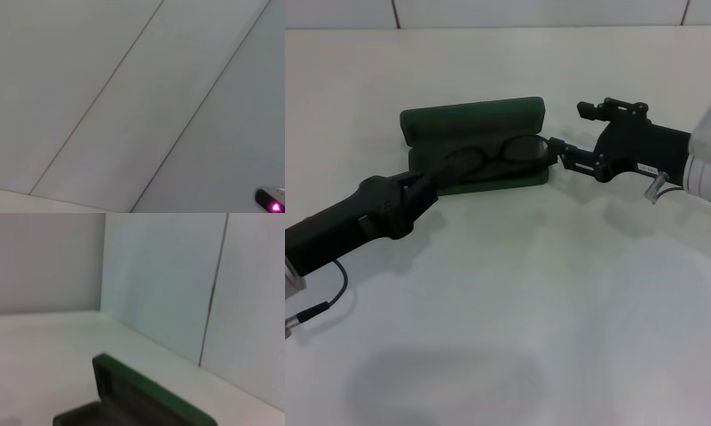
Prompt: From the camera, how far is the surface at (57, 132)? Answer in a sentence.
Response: From where the picture was taken, the surface at (57, 132) is about 559 millimetres away.

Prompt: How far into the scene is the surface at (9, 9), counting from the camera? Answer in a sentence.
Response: In camera coordinates, the surface at (9, 9) has a depth of 401 millimetres.

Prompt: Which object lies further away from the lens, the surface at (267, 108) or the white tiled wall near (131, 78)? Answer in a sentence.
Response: Between the surface at (267, 108) and the white tiled wall near (131, 78), the object deeper in the scene is the surface at (267, 108).

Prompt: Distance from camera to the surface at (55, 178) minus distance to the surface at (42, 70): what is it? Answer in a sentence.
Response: Relative to the surface at (42, 70), the surface at (55, 178) is further back by 132 millimetres.

